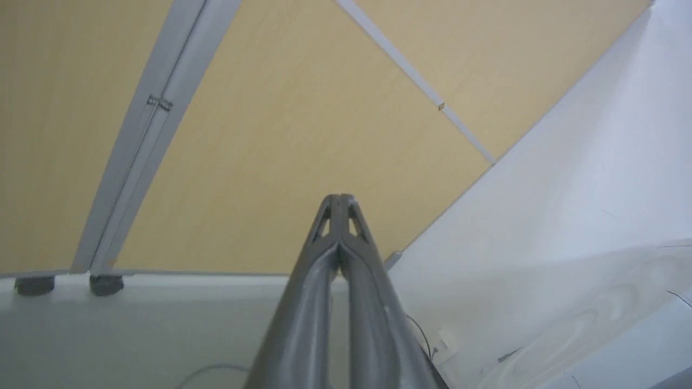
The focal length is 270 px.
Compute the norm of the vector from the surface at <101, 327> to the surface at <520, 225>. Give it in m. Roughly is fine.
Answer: approximately 1.25m
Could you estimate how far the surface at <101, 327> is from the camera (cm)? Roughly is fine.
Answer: approximately 53cm
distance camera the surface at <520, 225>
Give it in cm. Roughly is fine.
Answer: approximately 95cm
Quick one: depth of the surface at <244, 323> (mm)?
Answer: approximately 738mm
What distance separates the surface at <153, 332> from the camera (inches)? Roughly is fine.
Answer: approximately 23in
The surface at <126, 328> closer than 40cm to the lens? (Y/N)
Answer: N
